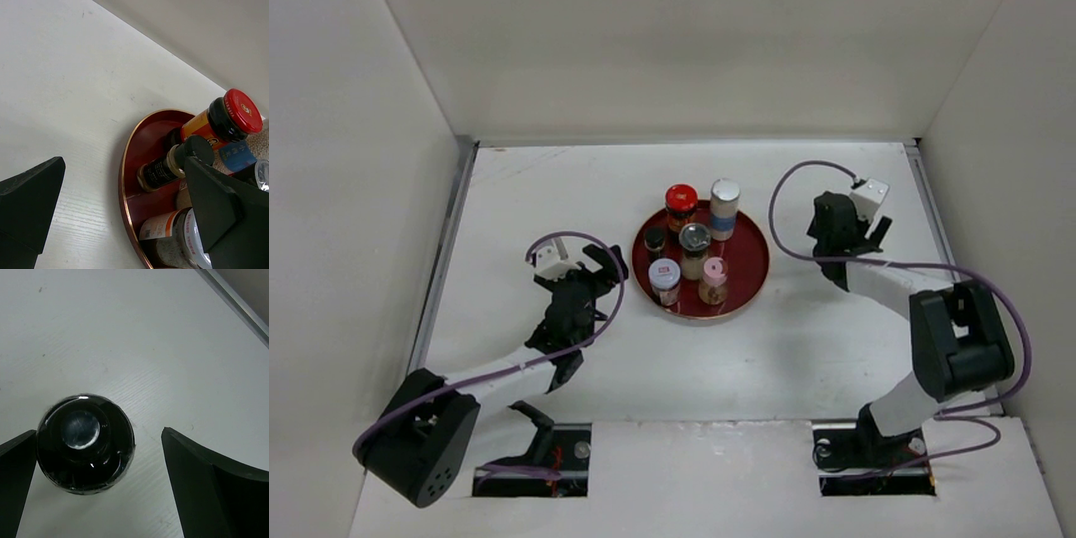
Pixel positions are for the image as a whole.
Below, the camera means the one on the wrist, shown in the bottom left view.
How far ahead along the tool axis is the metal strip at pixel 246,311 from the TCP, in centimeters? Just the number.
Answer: 19.5
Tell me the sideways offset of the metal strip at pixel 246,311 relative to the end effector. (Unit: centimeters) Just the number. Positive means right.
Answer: 18.9
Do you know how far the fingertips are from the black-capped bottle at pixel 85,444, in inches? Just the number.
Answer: 2.2
